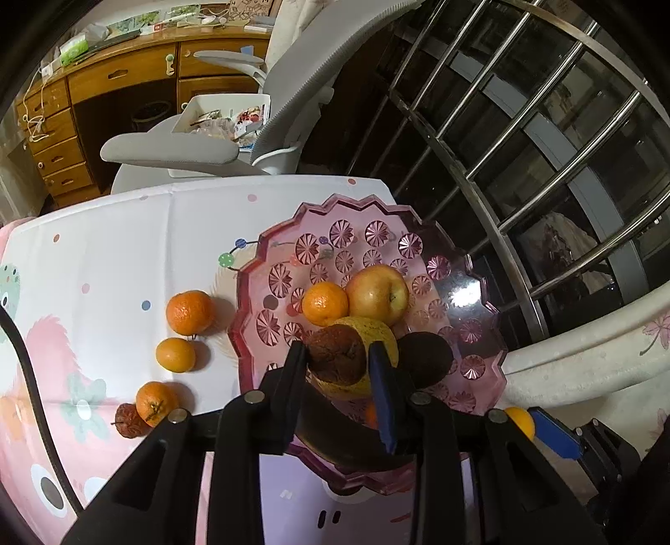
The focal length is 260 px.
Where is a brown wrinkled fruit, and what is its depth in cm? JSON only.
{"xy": [335, 361], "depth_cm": 11.1}
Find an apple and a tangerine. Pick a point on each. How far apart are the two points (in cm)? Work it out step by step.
Apple: at (376, 294), depth ≈ 22.1 cm
Tangerine: at (325, 304), depth ≈ 21.2 cm
Offset in the image plane ≈ 4.5 cm
Depth offset = 22.1 − 21.2 = 0.9 cm
Straight-line distance = √(offset in the image plane² + depth offset²) = √(4.5² + 0.9²) = 4.6 cm
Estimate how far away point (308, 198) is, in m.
0.328
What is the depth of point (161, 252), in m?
0.232
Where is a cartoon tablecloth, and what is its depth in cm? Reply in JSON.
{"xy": [117, 260], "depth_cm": 20.9}
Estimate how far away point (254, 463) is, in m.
0.053
